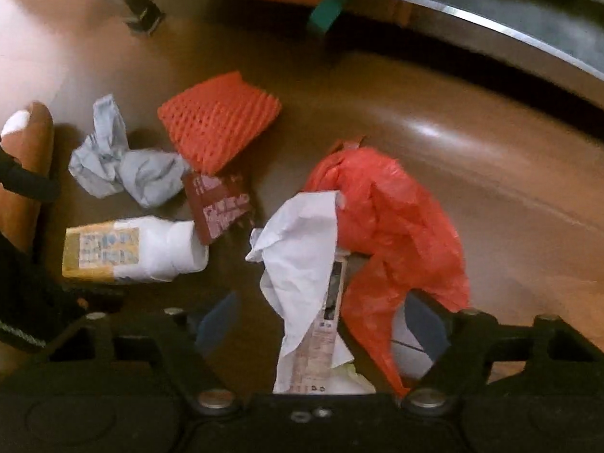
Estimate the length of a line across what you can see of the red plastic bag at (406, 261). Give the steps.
Real size: about 7.7 cm
Edge pixels: (354, 277), (460, 246)
Apparent size = sqrt((460 - 354)^2 + (277 - 246)^2) = 110 px
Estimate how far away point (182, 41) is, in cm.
33.0
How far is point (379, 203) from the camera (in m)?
0.22
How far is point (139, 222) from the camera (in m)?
0.24
